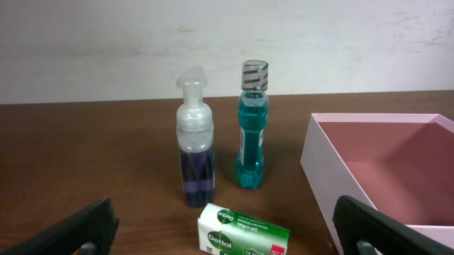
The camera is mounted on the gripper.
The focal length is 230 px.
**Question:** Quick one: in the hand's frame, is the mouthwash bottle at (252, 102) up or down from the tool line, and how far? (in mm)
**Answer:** The up/down offset of the mouthwash bottle at (252, 102) from the tool axis, in gripper coordinates, is 21 millimetres down.

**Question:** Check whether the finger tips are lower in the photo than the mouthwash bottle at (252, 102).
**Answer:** Yes.

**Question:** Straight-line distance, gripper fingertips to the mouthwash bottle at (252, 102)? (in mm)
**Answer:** Measured from the fingertips, the mouthwash bottle at (252, 102) is 193 millimetres away.

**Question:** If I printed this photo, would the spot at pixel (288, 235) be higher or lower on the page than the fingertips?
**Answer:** In the photo, the spot at pixel (288, 235) appears lower than the fingertips.

